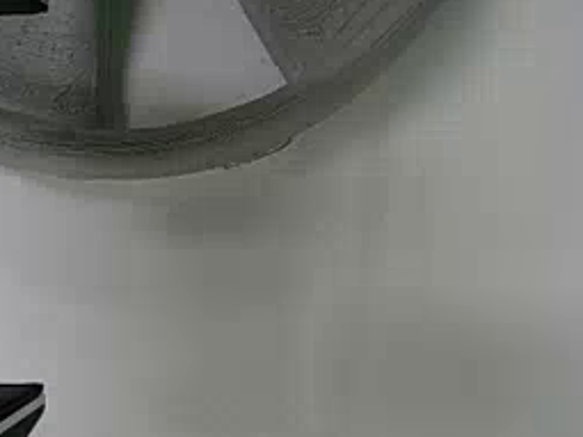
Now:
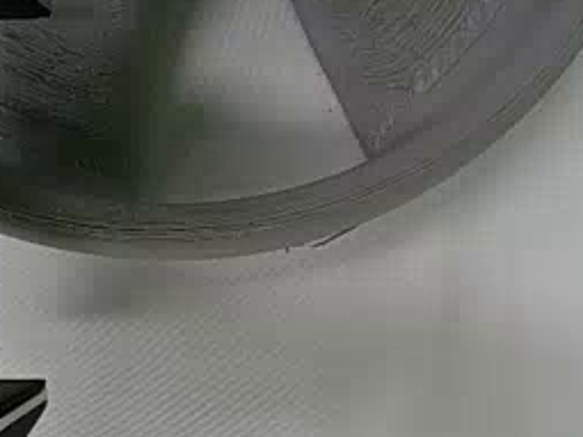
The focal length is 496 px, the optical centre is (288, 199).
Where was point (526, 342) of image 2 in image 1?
[437, 230]
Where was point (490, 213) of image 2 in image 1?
[400, 127]
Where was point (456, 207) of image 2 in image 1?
[371, 123]
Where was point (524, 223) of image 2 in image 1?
[429, 133]
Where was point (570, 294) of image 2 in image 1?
[471, 188]
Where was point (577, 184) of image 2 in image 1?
[471, 98]
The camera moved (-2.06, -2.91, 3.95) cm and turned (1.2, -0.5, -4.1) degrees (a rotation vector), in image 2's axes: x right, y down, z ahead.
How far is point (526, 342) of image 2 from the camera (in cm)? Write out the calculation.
Match in image 1: (437, 230)
Lens distortion: small
Corrected for the turn = (437, 230) rotated by (-1.2, 0.5, 4.1) degrees = (439, 251)
Disparity in y = 251 - 342 = -91 px
Pixels from centre = 251 - 199 = 52 px
Depth = (focal length * move down - pixels from centre * move ahead) / disparity = (496 * (-2.91) - 52 * 3.95) / (-91) = (-1443.36 - 205.4) / (-91) = -1648.76 / (-91) = 18.1 cm
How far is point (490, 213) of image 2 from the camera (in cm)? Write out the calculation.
Match in image 1: (400, 127)
Lens distortion: small
Corrected for the turn = (400, 127) rotated by (-1.2, 0.5, 4.1) degrees = (409, 146)
Disparity in x = 409 - 490 = -81 px
Pixels from centre = 409 - 288 = 121 px
Depth = (focal length * move right - pixels from centre * move ahead) / disparity = (496 * (-2.06) - 121 * 3.95) / (-81) = (-1021.76 - 477.95) / (-81) = -1499.71 / (-81) = 18.5 cm
